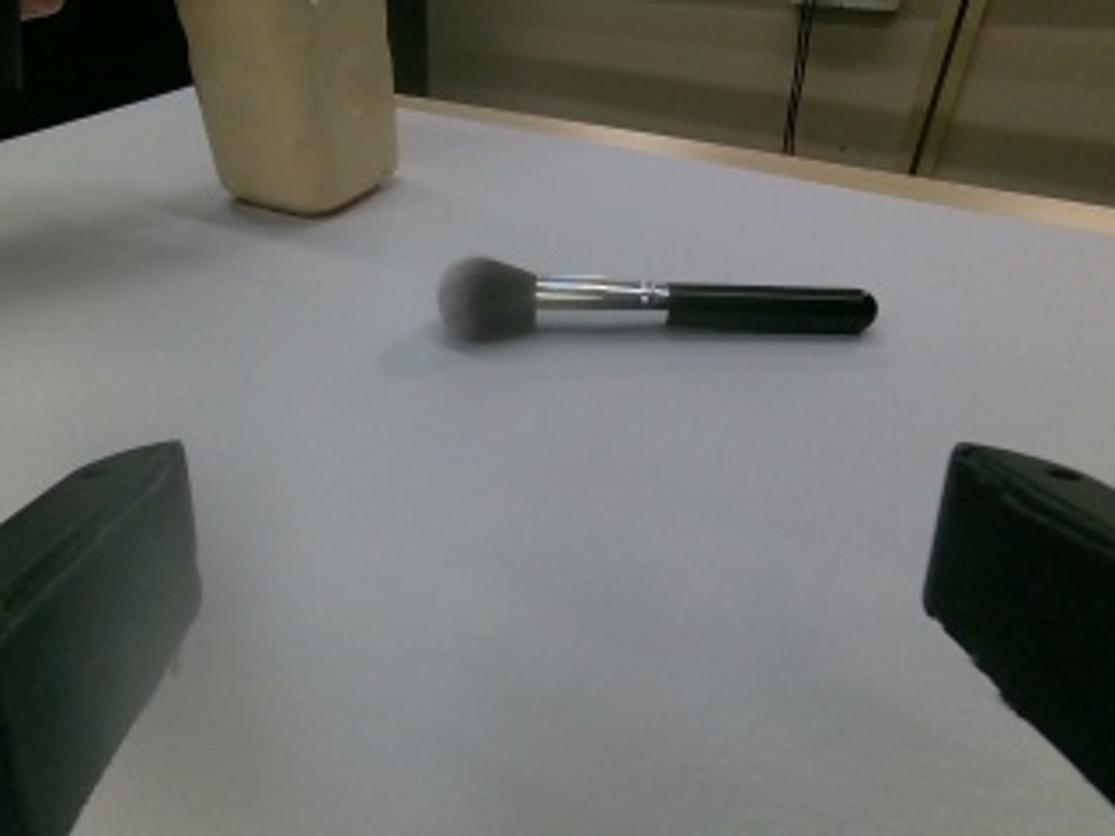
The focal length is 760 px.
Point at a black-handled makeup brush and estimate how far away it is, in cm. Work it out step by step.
Position in the image: (493, 294)
Opposite edges: (440, 299), (872, 299)
Apparent size = 872 - 440 = 432 px
Actual size: about 16.1 cm
Depth = focal length * actual size / apparent size = 760 * 16.1 / 432 = 28.3 cm
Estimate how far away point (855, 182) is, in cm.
46.1
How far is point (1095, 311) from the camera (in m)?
0.294
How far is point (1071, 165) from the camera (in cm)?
123.7
